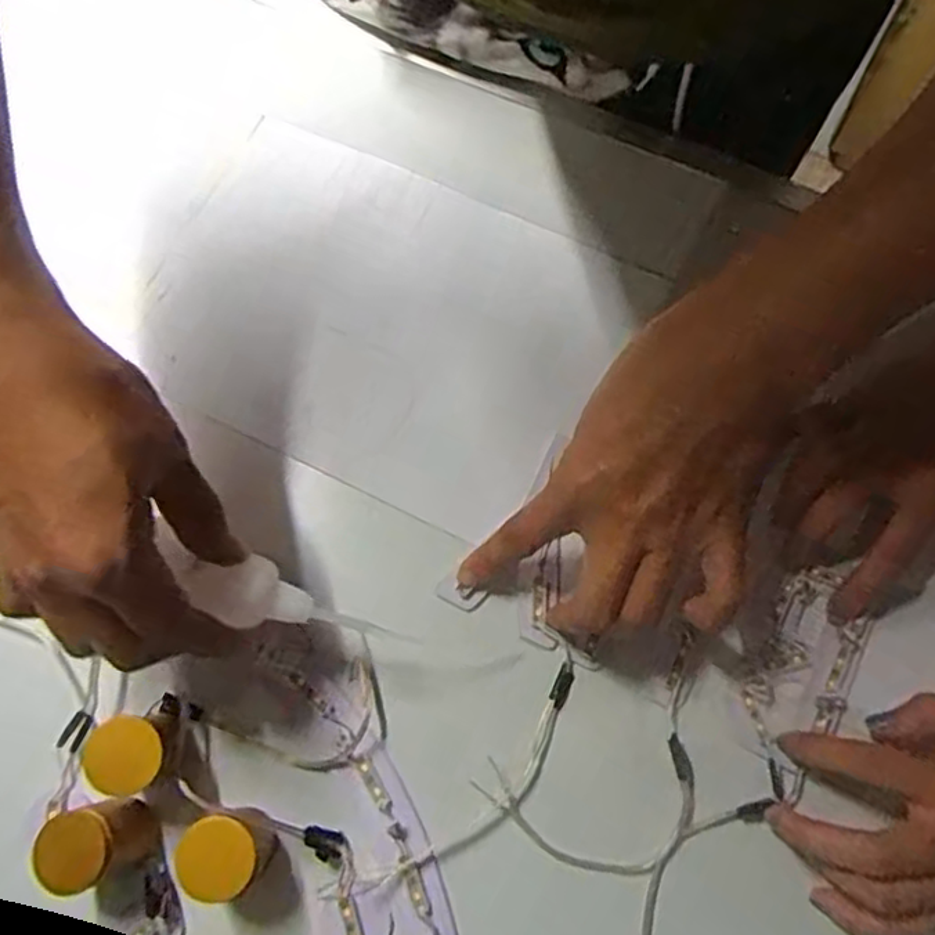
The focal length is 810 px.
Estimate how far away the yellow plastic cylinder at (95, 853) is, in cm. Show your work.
Edge pixels: (33, 875), (149, 807)
Physical span ~ 6.0 cm
Apparent span = sqrt((149 - 33)**2 + (875 - 807)**2) = 134 px
Distance from the camera = focal length * physical span / apparent span = 810 * 6.0 / 134 = 36.3 cm
